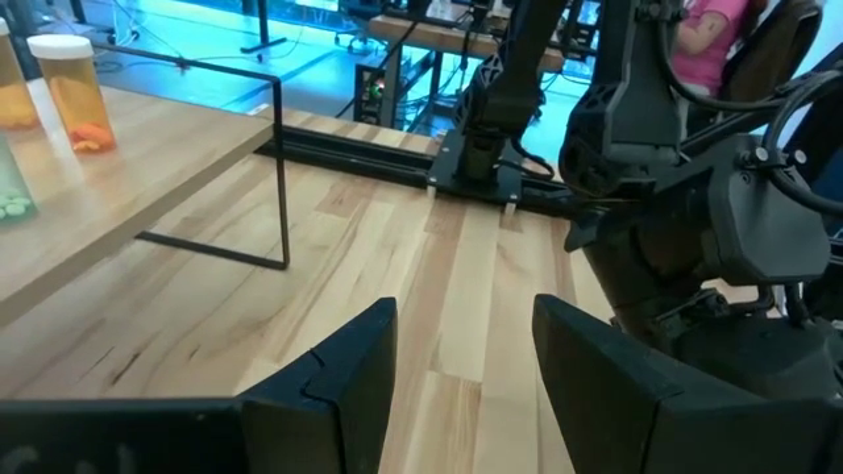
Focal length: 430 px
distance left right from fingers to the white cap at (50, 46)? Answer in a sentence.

In the left-right direction, the white cap at (50, 46) is displaced from the claw by 206 mm left.

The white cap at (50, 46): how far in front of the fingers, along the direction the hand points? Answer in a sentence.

Projected onto the approach axis, the distance from the fingertips to the white cap at (50, 46) comes to 145 mm.

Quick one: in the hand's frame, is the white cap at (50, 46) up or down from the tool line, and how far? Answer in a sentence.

From the hand camera's perspective, the white cap at (50, 46) is offset from the gripper centerline by 75 mm up.

